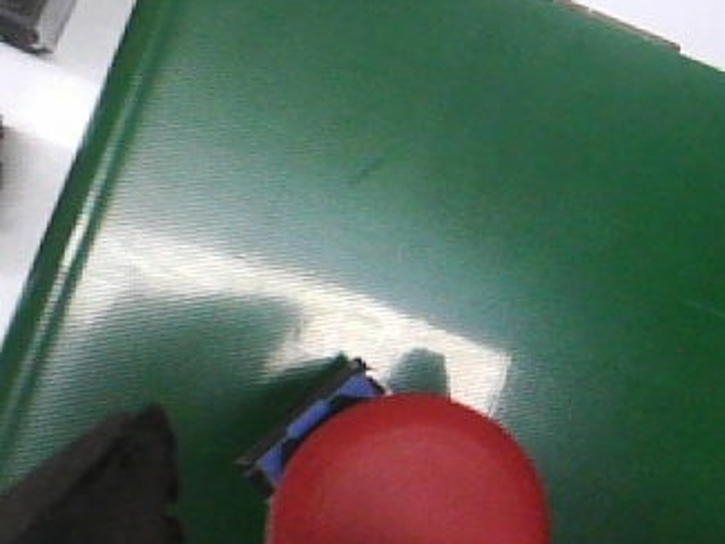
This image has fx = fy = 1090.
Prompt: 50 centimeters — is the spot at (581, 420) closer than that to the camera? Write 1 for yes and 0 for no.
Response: 1

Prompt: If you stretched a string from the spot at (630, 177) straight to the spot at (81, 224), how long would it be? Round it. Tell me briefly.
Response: 11 centimeters or so.

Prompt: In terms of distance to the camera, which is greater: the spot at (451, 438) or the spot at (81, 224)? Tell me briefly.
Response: The spot at (81, 224), I'd say.

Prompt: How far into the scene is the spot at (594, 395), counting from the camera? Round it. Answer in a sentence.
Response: I'd say 23 centimeters.

